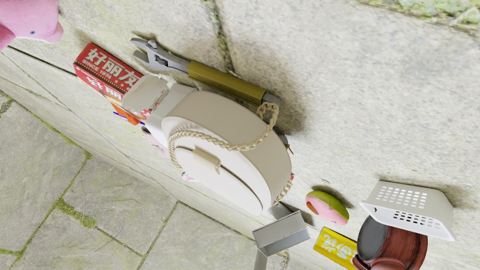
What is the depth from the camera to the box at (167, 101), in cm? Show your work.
Opposite edges: (194, 87), (163, 145)
Actual size parallel to the image plane ~ 12.4 cm
Size in pixels = sqrt((194 - 163)**2 + (145 - 87)**2) = 66 px
Focal length ~ 340 px
Depth = focal length * actual size / size in pixels = 340 * 12.4 / 66 = 63.9 cm
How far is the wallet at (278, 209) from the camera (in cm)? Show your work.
Opposite edges: (267, 210), (292, 212)
Actual size parallel to the image plane ~ 8.2 cm
Size in pixels = sqrt((292 - 267)**2 + (212 - 210)**2) = 25 px
Depth = focal length * actual size / size in pixels = 340 * 8.2 / 25 = 111.5 cm
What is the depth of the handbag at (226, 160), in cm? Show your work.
Opposite edges: (166, 114), (290, 188)
Actual size parallel to the image plane ~ 23.2 cm
Size in pixels = sqrt((290 - 166)**2 + (188 - 114)**2) = 144 px
Depth = focal length * actual size / size in pixels = 340 * 23.2 / 144 = 54.8 cm
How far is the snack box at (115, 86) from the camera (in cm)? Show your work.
Opposite edges: (75, 58), (151, 110)
Actual size parallel to the image plane ~ 19.5 cm
Size in pixels = sqrt((151 - 75)**2 + (110 - 58)**2) = 92 px
Depth = focal length * actual size / size in pixels = 340 * 19.5 / 92 = 72.1 cm
